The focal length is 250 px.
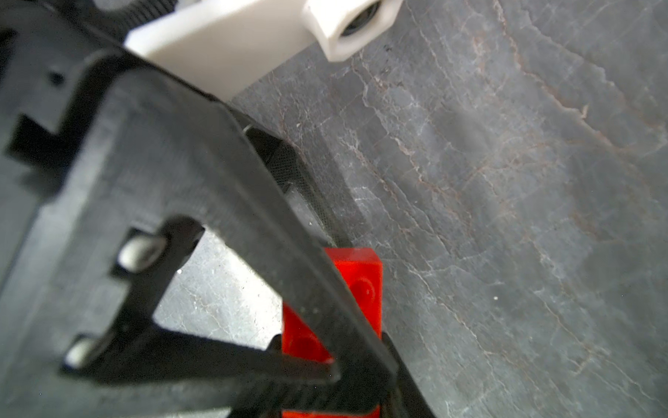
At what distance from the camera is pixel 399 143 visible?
0.150 metres

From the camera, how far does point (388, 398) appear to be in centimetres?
7.1

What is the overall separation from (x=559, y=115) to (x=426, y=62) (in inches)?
3.07

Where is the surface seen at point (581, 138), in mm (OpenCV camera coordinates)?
(136, -36, 138)

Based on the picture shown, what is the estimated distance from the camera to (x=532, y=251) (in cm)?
14.5

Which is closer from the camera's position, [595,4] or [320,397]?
[320,397]

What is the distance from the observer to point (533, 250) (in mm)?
145

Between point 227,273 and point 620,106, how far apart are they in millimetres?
247

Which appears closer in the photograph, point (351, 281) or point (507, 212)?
point (351, 281)

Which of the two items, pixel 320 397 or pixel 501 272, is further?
pixel 501 272

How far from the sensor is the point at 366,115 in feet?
0.495

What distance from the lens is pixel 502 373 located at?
152mm

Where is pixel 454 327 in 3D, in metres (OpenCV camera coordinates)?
(0.073, 0.067, 0.154)

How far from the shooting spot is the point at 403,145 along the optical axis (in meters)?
0.150

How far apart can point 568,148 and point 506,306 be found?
9.0 centimetres

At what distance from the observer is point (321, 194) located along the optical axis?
158 mm

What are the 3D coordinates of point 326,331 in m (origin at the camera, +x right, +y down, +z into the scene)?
(-0.002, 0.026, 0.058)

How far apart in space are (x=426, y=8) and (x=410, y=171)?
87mm

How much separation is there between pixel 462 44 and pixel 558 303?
5.86 inches

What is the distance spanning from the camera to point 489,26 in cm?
13.9

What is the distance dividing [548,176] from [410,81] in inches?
3.66
